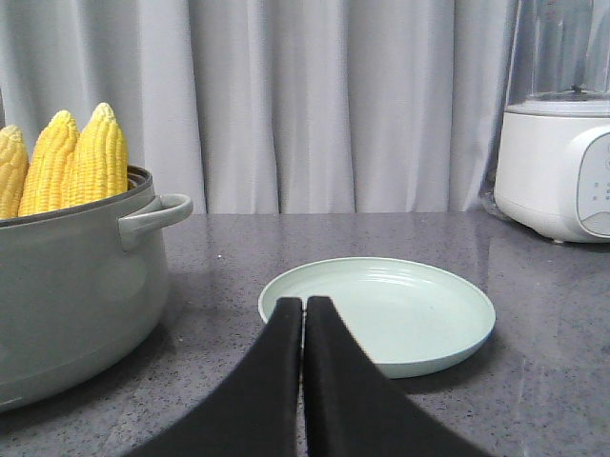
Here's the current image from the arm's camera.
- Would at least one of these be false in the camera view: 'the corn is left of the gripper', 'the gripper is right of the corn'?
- no
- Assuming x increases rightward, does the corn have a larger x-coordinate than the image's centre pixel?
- no
